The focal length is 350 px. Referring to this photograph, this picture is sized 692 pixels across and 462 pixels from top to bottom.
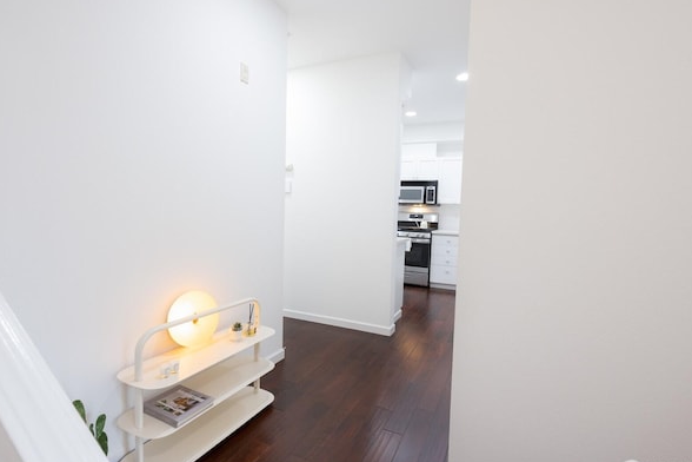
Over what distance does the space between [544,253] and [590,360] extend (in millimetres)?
303

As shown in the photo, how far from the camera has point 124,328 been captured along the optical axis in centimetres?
169

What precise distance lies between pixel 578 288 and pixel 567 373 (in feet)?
0.78

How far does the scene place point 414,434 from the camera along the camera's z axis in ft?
6.45

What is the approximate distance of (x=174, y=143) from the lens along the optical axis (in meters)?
1.92

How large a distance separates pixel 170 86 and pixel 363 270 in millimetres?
2346

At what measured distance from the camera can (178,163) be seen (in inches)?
76.5

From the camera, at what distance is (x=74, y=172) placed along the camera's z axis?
1.48m

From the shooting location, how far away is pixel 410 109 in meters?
5.33

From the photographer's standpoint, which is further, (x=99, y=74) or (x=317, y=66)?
(x=317, y=66)

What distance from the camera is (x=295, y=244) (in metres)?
3.90

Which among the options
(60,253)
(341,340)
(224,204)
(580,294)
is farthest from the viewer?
(341,340)

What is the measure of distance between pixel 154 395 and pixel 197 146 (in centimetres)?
137

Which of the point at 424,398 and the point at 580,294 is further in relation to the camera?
the point at 424,398

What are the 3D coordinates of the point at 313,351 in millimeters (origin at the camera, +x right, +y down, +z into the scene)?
(-281, 1062, 3063)

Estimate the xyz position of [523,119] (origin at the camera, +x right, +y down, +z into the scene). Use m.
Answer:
(0.48, -0.30, 0.95)

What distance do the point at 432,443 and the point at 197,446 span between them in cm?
123

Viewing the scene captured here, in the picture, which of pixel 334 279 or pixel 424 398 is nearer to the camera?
pixel 424 398

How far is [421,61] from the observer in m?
3.58

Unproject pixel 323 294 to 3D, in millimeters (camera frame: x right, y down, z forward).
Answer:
(-246, 687, 3799)

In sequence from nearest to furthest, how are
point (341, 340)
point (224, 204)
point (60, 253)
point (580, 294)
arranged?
1. point (580, 294)
2. point (60, 253)
3. point (224, 204)
4. point (341, 340)

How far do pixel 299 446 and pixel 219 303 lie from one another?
98 cm

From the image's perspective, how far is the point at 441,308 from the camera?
453cm
